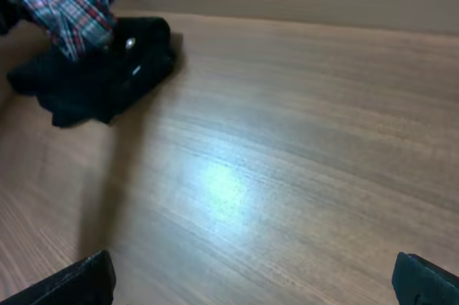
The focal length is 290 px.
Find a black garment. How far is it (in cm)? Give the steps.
Position in the image: (85, 89)
Opposite edges: (39, 103), (170, 45)
Size in pixels = sqrt((170 - 39)**2 + (103 - 45)**2) = 143 px
Real size ~ 29.2 cm
Distance from the camera = focal length * real size / size in pixels = 290 * 29.2 / 143 = 59.2 cm
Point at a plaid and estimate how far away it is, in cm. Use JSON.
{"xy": [77, 21], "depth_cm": 46.2}
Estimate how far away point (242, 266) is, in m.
0.357
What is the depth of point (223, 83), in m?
0.498
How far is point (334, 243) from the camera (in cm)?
33.0
